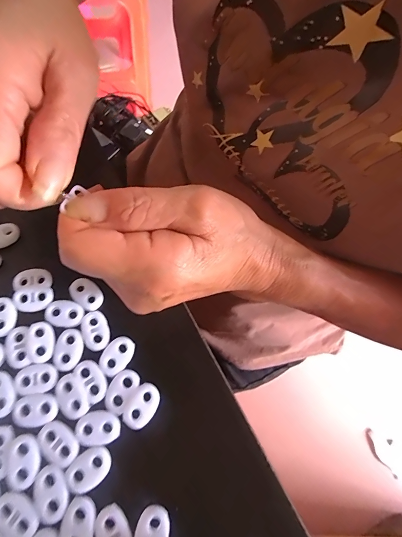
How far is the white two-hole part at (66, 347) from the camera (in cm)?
18.4
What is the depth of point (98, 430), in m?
0.167
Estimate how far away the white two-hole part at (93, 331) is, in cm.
19.0
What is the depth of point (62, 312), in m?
0.191
